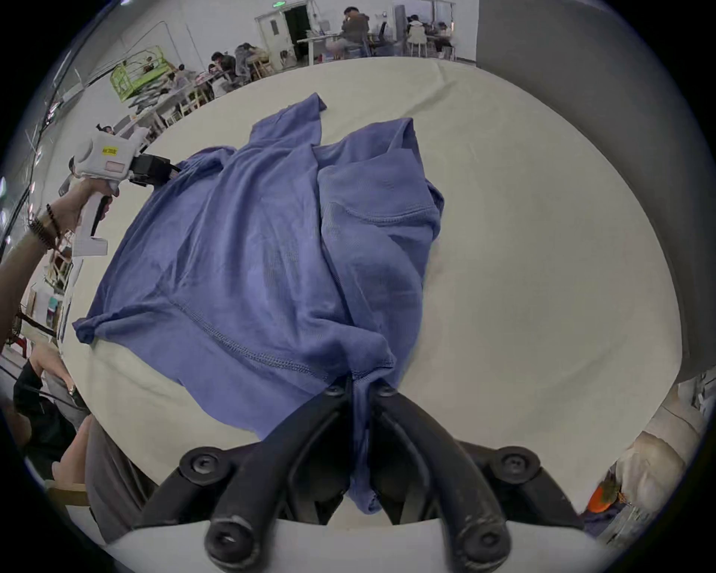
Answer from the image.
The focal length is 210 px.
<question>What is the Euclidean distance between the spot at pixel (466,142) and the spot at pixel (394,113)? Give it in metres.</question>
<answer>0.111</answer>
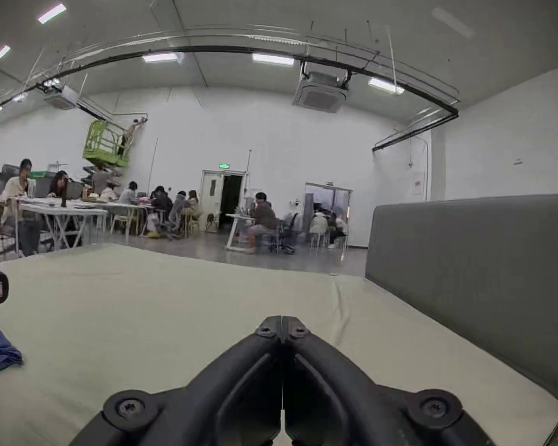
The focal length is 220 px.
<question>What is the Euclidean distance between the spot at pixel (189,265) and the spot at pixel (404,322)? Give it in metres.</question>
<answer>1.149</answer>
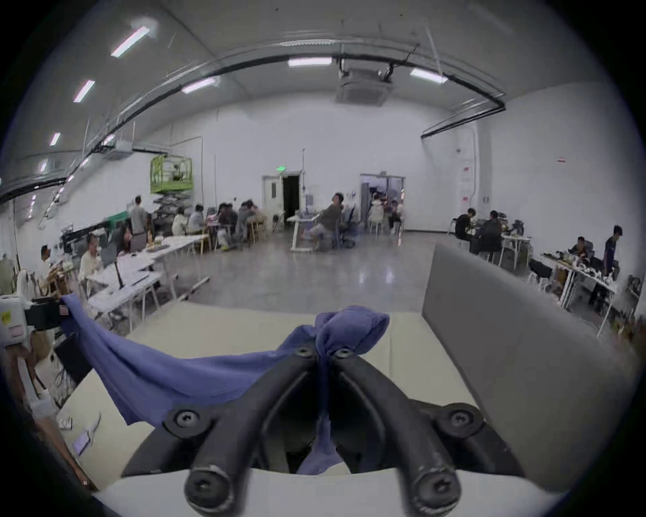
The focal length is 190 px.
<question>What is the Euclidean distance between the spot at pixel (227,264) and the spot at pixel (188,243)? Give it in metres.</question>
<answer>1.435</answer>
